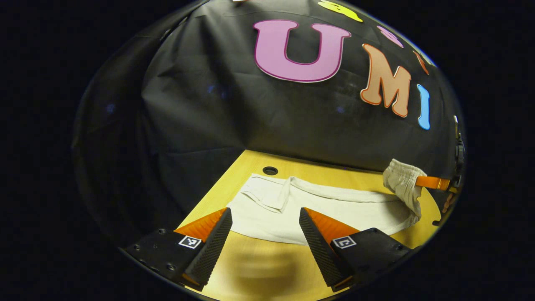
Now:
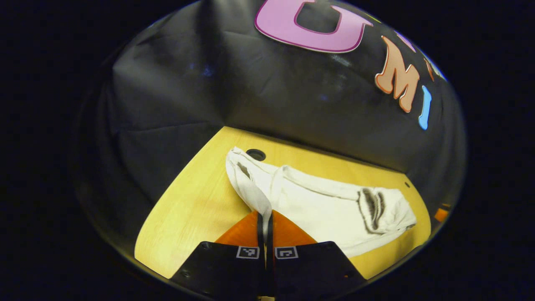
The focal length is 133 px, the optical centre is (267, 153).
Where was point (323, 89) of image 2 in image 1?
[317, 113]
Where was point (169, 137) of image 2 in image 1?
[201, 158]
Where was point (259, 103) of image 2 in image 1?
[270, 130]
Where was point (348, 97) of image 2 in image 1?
[341, 116]
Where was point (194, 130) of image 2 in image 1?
[221, 153]
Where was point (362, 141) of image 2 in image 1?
[364, 153]
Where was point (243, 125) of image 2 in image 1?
[260, 149]
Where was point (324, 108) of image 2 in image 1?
[322, 129]
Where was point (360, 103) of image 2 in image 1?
[353, 119]
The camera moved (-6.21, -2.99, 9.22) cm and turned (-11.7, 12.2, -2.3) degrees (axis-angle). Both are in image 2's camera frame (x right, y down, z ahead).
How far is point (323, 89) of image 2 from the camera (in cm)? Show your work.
Same point in image 1: (317, 113)
Lens distortion: too large to triangulate
Depth ≈ 30.3 cm
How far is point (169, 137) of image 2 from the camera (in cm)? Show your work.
Same point in image 1: (201, 158)
Lens distortion: too large to triangulate
Depth ≈ 34.2 cm
